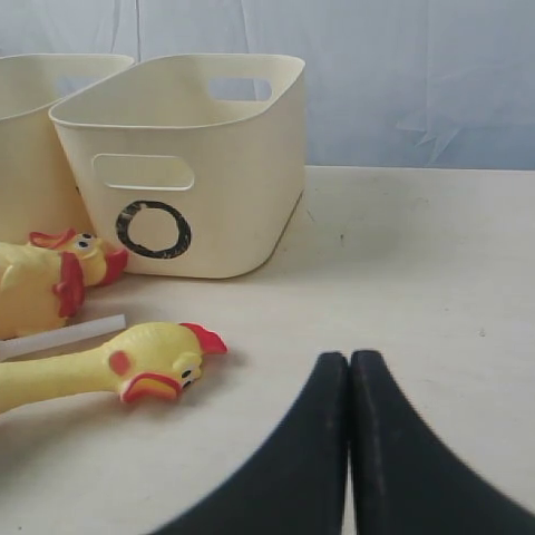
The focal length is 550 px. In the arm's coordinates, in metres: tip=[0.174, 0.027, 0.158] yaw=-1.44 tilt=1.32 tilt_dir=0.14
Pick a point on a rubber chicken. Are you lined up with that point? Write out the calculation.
Rubber chicken: pixel (154, 359)
Where the gripper would land if lowered straight down: below the picture
Offset right in the picture ≈ -0.123 m
Offset up in the picture ≈ 0.167 m
Picture right, in the arm's axes = (cos(yaw), sin(yaw)) = (cos(-1.44), sin(-1.44)) = (0.130, -0.991)
Picture up, in the arm's axes = (-sin(yaw), cos(yaw)) = (0.991, 0.130)
Move = offset right · picture right + offset up · picture up = -0.123 · (0.130, -0.991) + 0.167 · (0.991, 0.130) = (0.150, 0.144) m
Goal = tip + move = (0.174, 0.027) + (0.150, 0.144) = (0.324, 0.171) m
Length of the move = √(0.150² + 0.144²) = 0.208 m
Lined up (within 0.02 m)? 0.208 ≥ 0.02, so no
